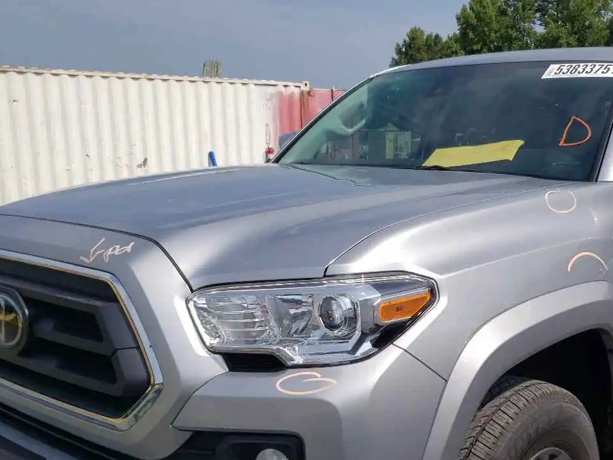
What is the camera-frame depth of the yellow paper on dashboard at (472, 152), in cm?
295.9
